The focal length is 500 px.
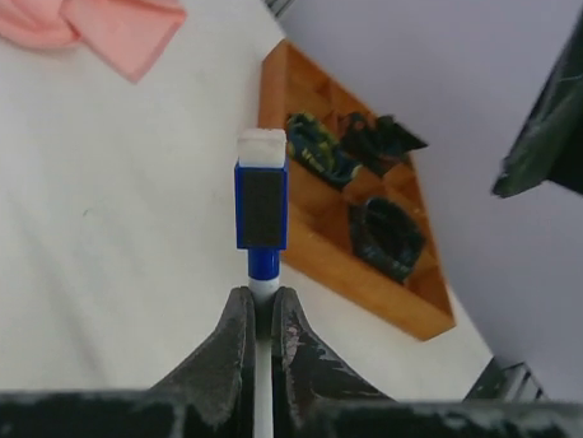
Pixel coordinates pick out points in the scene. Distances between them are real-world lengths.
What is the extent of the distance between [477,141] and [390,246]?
29.7 cm

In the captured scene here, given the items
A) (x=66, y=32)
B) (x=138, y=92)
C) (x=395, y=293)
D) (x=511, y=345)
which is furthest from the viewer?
(x=511, y=345)

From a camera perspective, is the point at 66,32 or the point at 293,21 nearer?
the point at 66,32

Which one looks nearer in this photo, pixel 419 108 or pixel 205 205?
pixel 205 205

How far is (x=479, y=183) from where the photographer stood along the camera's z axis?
0.750 m

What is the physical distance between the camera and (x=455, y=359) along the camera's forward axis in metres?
0.615

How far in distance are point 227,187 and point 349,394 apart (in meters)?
0.423

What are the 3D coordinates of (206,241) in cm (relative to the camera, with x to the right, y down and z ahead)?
(-7.3, 1.9, 42.3)

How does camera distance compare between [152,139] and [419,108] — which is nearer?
[152,139]

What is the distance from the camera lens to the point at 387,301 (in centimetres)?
52.4

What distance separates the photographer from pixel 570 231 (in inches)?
27.13

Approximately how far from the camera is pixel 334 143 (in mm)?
576

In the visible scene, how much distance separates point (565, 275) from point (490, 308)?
116 millimetres

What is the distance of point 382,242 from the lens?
551mm

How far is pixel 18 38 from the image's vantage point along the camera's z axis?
391 mm

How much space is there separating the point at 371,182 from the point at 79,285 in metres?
0.402

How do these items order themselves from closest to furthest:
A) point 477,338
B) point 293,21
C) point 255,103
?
point 255,103 < point 477,338 < point 293,21

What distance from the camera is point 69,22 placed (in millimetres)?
446

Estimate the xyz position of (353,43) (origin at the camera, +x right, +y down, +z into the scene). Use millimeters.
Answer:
(102, -290, 835)

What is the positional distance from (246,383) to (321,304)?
16.19 inches

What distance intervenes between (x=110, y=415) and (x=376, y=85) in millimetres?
835

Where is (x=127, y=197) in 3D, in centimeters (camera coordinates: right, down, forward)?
(-12.9, -1.6, 38.8)

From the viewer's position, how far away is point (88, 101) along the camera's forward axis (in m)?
0.417
